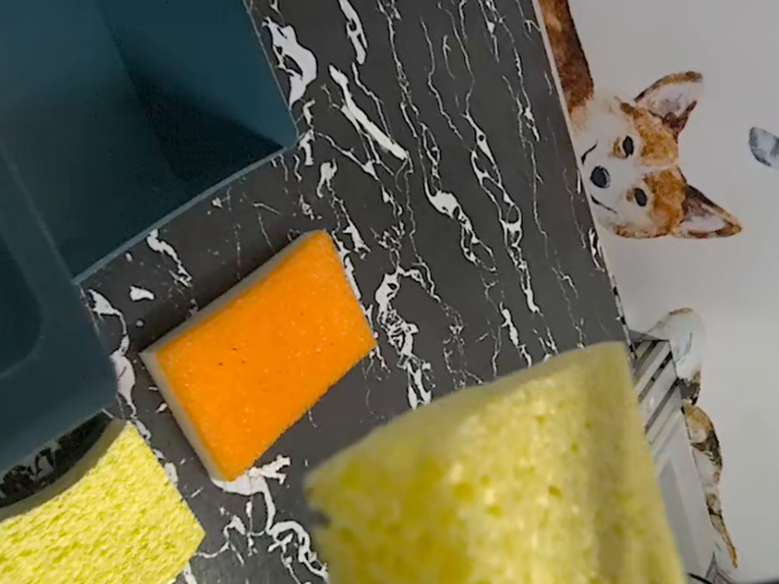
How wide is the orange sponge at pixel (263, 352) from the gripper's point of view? 0.071 metres
